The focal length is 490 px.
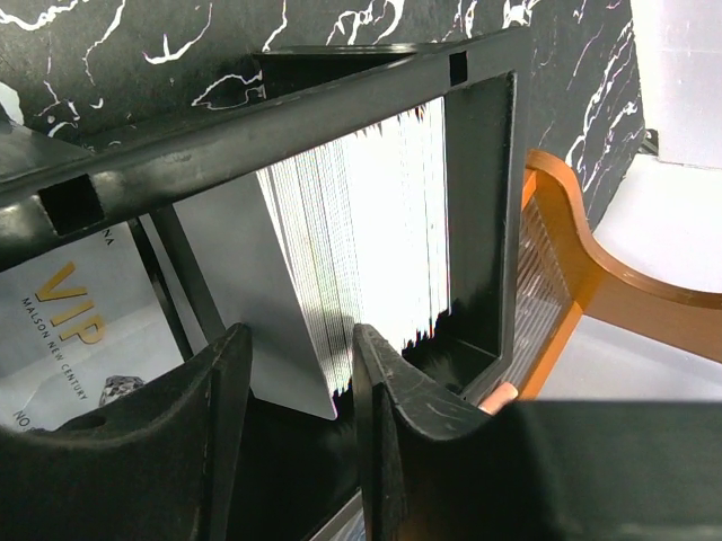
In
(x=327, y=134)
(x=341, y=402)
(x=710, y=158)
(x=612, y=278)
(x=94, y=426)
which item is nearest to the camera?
(x=94, y=426)

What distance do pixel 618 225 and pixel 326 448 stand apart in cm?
43.1

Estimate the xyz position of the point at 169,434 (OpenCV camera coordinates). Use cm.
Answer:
(-2.8, 2.4, 6.8)

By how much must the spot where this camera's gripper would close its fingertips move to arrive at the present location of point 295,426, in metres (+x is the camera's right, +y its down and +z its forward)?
(-0.003, 0.032, 0.011)

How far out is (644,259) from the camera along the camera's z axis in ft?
1.50

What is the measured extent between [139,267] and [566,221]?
9.82 inches

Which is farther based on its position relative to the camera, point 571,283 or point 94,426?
point 571,283

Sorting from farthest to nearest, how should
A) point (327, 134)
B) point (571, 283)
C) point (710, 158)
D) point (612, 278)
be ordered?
point (710, 158)
point (571, 283)
point (612, 278)
point (327, 134)

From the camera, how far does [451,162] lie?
15.0 centimetres

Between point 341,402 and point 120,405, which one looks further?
point 341,402

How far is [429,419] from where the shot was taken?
0.245ft

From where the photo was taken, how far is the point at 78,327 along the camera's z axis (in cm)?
13.8

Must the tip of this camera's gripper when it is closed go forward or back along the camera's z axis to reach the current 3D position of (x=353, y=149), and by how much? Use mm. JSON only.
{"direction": "back", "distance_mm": 28}

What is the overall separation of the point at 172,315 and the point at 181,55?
81 mm

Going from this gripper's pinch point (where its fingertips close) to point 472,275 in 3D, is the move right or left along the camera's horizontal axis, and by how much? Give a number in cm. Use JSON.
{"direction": "right", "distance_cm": 5.6}

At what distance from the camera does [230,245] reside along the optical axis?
0.12 m

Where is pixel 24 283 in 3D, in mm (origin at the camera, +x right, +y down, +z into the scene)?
(-90, 3, 124)

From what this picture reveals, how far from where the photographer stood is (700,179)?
18.95 inches

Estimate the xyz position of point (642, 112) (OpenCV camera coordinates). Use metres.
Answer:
(0.240, -0.136, 0.436)

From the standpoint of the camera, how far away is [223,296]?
137mm

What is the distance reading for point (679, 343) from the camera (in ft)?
1.17

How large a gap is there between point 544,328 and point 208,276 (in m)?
0.32

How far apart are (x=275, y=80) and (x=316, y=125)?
0.273 ft

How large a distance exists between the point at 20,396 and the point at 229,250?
7.7 cm

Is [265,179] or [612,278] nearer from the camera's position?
[265,179]

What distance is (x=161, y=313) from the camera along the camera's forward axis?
15.6cm

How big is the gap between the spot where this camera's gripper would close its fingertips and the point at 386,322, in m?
0.03
